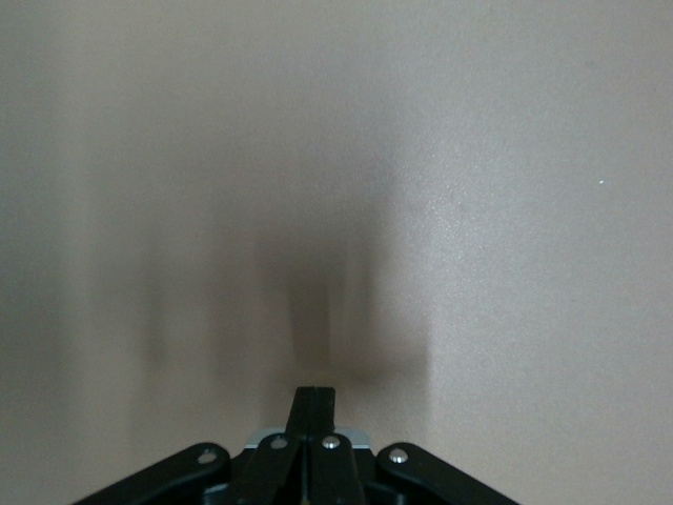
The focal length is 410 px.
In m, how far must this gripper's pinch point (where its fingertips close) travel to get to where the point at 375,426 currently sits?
0.025

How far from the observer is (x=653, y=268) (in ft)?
0.500

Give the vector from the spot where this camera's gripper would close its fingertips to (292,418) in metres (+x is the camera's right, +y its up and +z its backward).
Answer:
(-0.005, 0.009, 0.029)

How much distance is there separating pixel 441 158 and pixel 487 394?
0.305 ft

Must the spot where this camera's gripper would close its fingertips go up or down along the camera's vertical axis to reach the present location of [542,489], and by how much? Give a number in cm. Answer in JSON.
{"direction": "down", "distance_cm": 3.0}

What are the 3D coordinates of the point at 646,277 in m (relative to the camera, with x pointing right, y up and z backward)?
(0.116, -0.008, -0.153)

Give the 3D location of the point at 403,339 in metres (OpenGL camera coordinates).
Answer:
(0.025, -0.032, -0.159)

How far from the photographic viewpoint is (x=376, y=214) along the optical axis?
0.155m

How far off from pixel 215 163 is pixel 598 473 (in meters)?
0.193

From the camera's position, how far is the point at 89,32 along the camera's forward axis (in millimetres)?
155

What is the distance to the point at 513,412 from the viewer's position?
15.9 centimetres

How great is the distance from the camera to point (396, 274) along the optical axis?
0.156 m

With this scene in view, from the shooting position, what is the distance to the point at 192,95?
0.155m

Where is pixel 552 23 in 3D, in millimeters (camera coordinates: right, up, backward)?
(77, 84, -145)

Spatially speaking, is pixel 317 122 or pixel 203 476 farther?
pixel 317 122

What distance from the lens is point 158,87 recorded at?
155mm

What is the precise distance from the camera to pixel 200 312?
0.163 metres

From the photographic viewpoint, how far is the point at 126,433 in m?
0.169

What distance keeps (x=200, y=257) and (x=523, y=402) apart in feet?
0.456

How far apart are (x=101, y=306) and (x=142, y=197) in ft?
0.158

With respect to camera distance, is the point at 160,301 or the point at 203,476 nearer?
the point at 203,476

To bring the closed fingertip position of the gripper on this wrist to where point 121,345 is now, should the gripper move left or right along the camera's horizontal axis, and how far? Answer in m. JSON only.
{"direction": "left", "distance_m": 0.079}

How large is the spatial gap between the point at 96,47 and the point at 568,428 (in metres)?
0.236

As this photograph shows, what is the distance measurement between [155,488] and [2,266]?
0.416 feet

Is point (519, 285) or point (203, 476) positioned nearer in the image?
point (203, 476)
